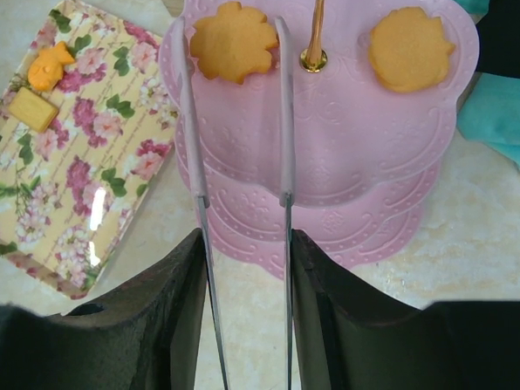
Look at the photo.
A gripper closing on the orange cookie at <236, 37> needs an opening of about 41 mm.
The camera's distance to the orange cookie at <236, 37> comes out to 191 mm.
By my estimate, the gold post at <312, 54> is 186 mm from the camera.
